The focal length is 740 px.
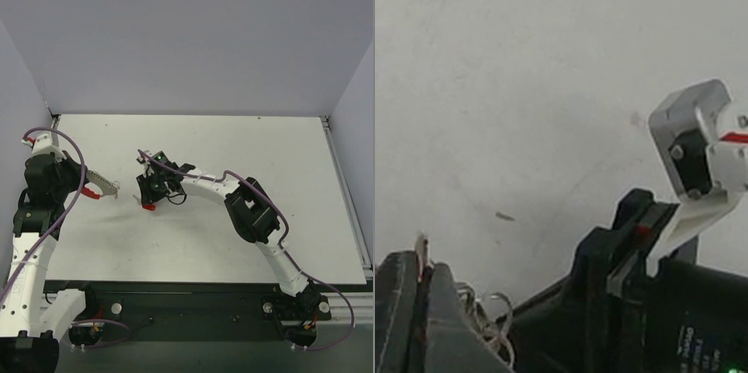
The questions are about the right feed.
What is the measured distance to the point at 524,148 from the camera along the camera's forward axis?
18.91 inches

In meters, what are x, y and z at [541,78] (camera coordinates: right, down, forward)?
(-0.014, -0.073, 0.502)

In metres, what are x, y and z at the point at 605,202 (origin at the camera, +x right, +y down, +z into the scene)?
(0.028, 0.011, 0.501)

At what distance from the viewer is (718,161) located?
310 millimetres

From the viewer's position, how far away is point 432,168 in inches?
17.47

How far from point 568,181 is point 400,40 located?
141mm

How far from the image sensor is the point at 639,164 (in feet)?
1.72

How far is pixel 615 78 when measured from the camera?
53.3 centimetres

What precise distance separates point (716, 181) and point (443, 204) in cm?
18.4

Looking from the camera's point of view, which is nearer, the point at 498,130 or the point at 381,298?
the point at 381,298

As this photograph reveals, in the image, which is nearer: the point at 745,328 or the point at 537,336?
the point at 745,328

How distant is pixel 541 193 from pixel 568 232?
1.19 inches

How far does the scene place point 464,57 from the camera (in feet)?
1.56

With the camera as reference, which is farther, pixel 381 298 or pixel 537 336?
pixel 537 336

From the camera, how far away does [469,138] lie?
0.46 metres

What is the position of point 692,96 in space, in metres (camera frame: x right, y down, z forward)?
(0.053, -0.037, 0.321)

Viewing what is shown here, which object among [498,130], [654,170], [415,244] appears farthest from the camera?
[654,170]

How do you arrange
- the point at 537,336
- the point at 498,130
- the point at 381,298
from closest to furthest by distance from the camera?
the point at 381,298, the point at 537,336, the point at 498,130

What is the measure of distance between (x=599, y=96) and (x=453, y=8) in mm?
118

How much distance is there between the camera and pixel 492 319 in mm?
427

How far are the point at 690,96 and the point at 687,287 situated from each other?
0.271 ft

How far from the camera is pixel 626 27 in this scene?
1.812 ft

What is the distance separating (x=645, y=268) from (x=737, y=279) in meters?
0.04
